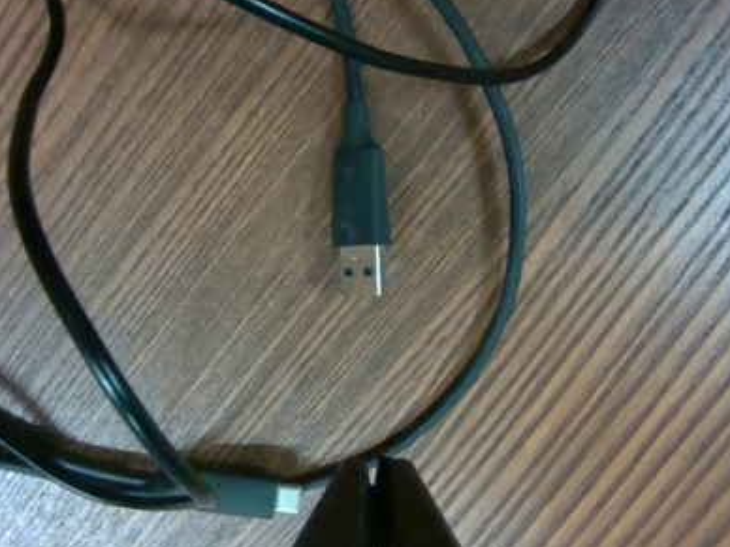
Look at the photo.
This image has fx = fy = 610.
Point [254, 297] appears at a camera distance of 16.8 centimetres.
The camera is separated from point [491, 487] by 18.2 centimetres.
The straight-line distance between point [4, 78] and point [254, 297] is 8.4 centimetres.
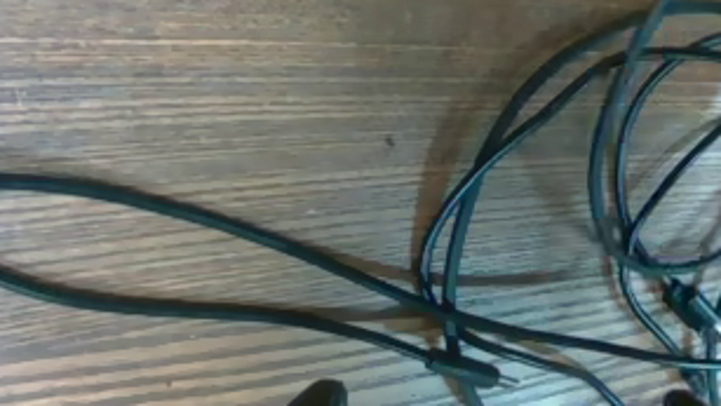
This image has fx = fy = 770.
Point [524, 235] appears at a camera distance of 23.4 centimetres.
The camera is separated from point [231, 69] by 18.7 centimetres.
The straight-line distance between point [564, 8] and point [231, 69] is 9.6 centimetres.
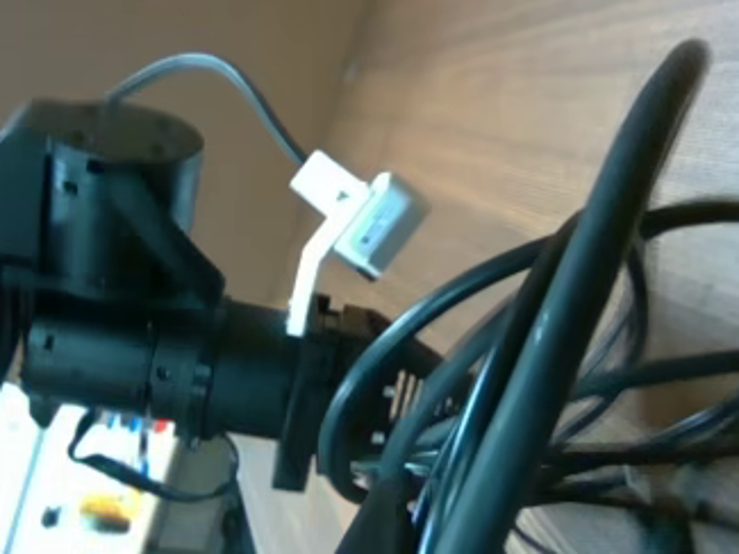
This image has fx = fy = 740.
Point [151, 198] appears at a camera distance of 27.5 centimetres.
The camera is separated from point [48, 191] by 27.4 centimetres.
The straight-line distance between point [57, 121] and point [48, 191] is 2.6 centimetres.
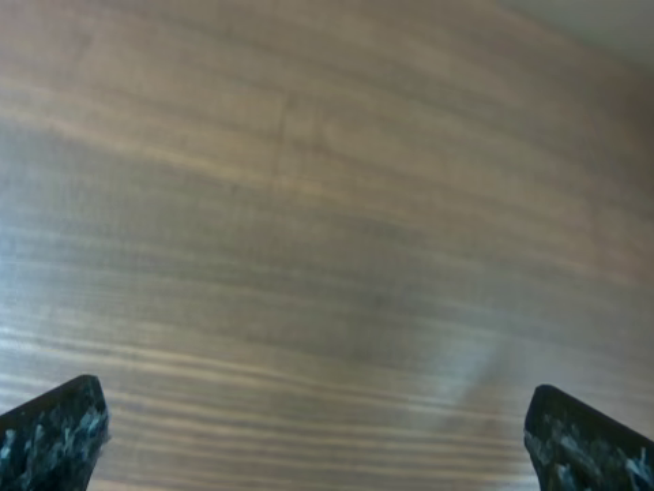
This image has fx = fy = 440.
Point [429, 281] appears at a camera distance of 37.9 centimetres.
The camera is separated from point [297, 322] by 32.0 centimetres.
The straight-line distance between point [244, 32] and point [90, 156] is 19.0 centimetres.
